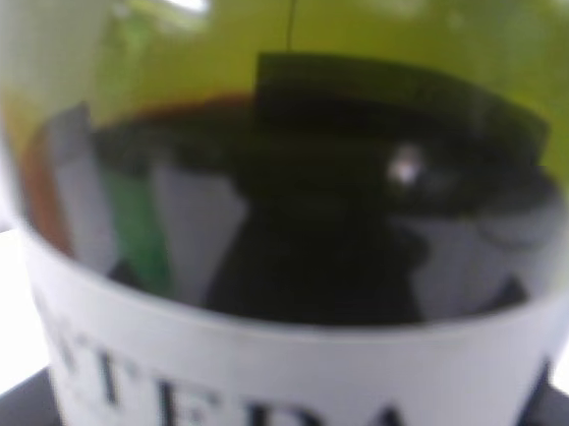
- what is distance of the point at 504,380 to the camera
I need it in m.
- 0.063 m
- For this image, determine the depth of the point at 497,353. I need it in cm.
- 6.1 cm
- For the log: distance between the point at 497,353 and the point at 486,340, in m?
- 0.003 m
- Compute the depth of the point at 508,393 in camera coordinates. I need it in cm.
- 6.5 cm
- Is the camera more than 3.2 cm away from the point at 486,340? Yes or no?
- yes
